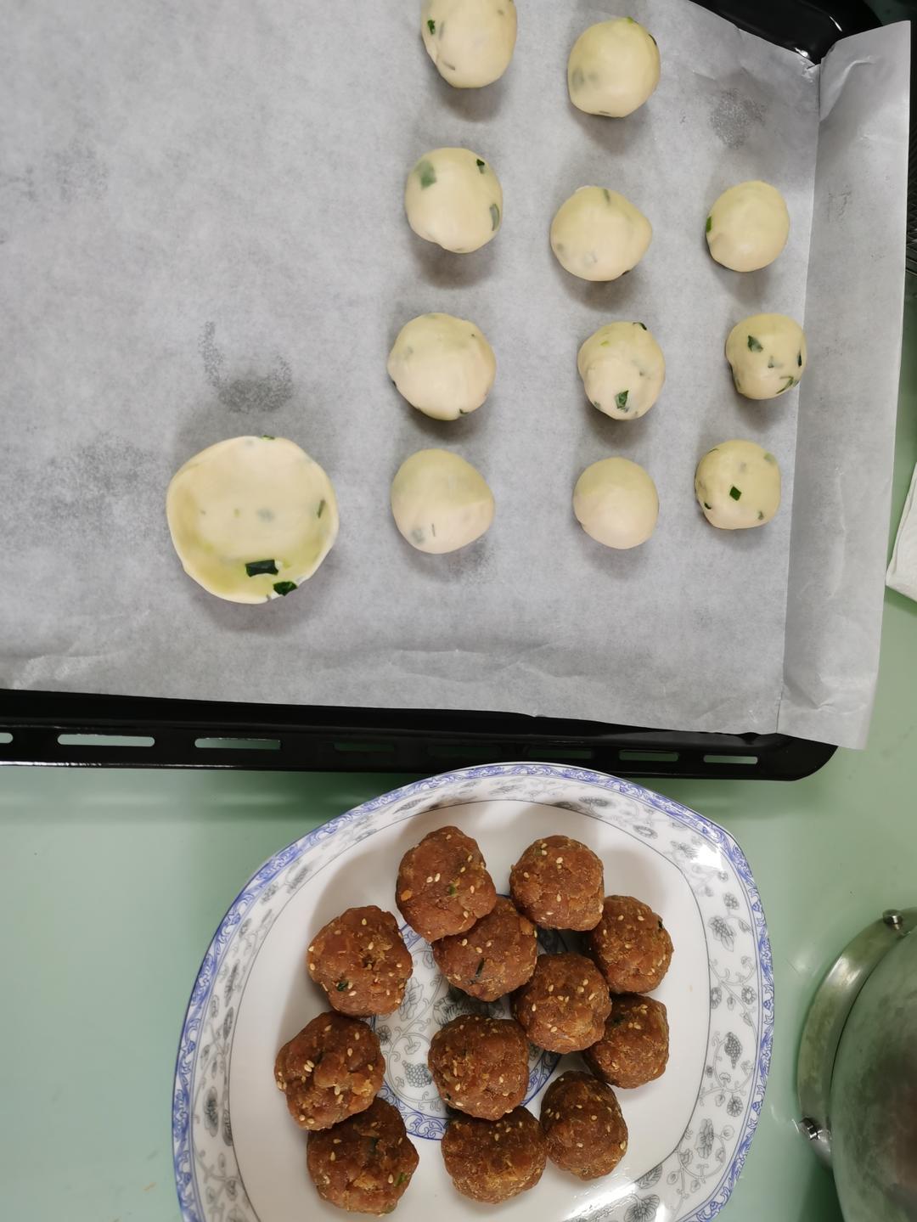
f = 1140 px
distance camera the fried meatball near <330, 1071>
Roughly 418 mm.
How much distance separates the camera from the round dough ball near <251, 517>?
It's roughly 433 mm from the lens.
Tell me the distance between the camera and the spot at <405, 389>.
About 456 mm from the camera.
